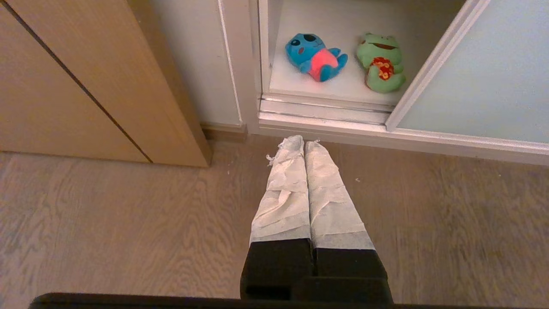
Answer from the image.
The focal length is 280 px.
A grasp on the frog @ (378, 49) requires a jaw opening of about 114 mm.
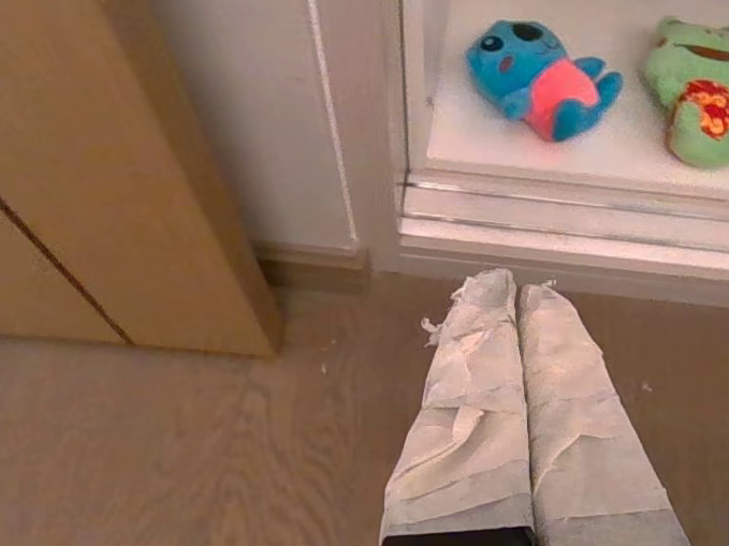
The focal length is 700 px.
A grasp on the blue toy requires a jaw opening of about 107 mm.
